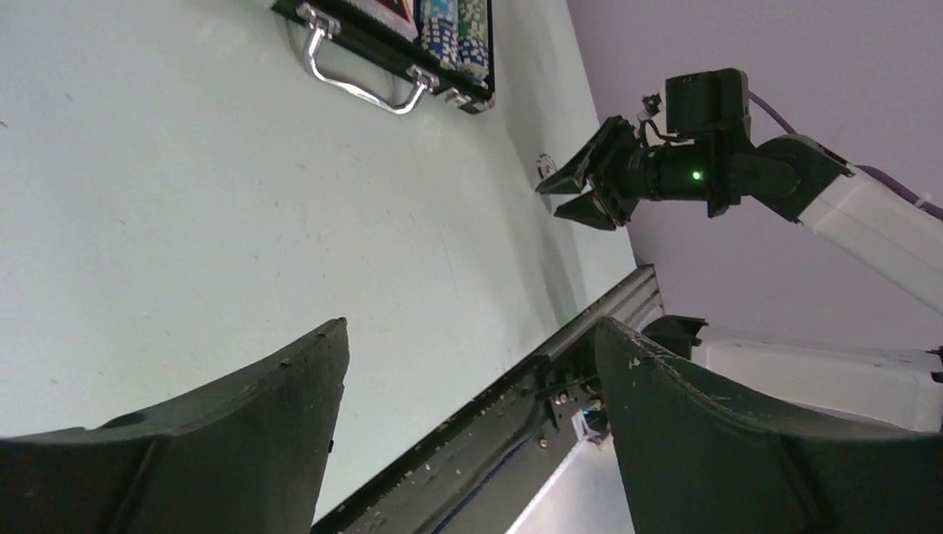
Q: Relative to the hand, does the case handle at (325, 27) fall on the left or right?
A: left
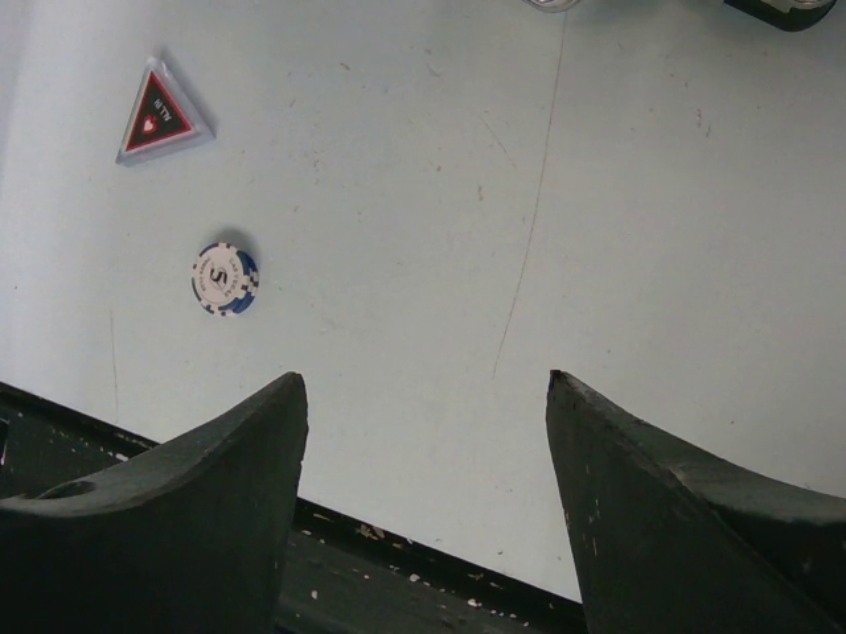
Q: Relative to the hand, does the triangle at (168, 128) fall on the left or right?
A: left
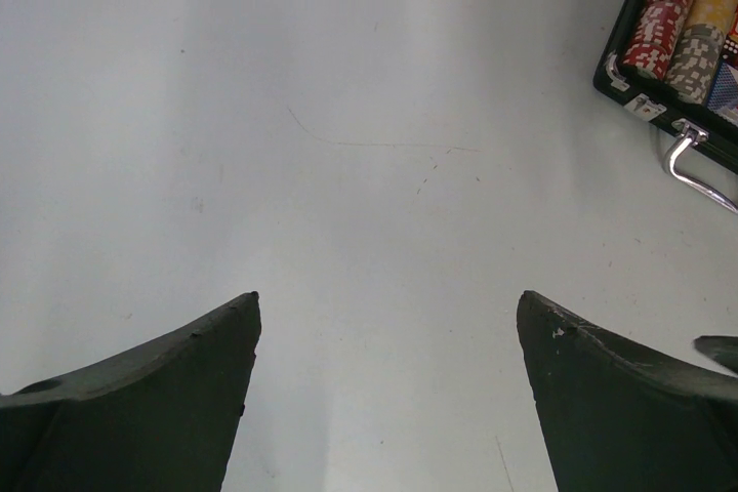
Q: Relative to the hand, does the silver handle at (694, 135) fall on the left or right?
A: right
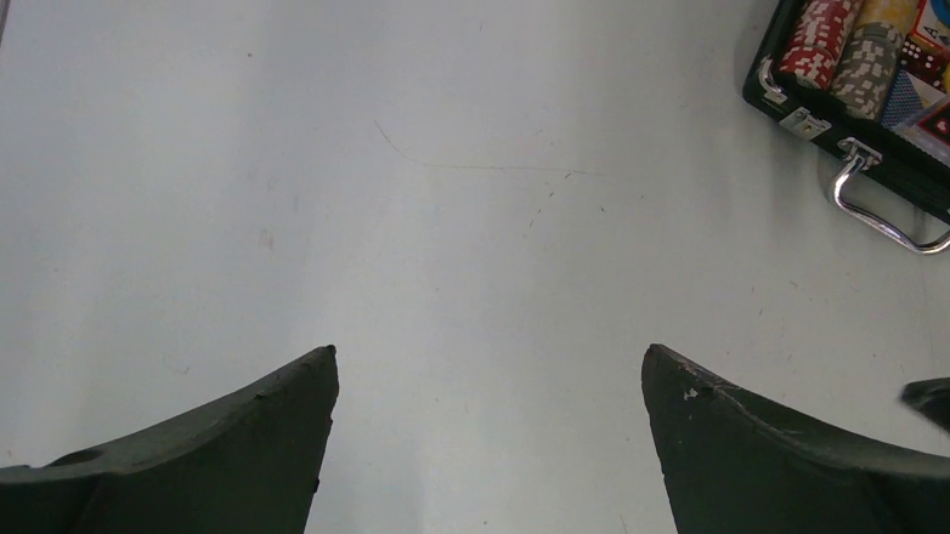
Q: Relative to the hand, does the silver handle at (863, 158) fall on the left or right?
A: right
